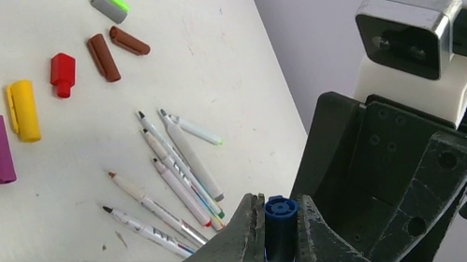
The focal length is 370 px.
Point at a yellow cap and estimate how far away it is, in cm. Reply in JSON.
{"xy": [21, 99], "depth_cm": 23.8}
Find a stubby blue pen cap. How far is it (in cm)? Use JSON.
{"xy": [281, 211], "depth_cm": 12.4}
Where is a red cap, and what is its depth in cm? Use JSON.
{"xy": [63, 64], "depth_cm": 27.3}
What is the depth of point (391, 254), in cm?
17.0
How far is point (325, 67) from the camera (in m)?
0.730
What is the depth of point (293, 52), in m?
0.748
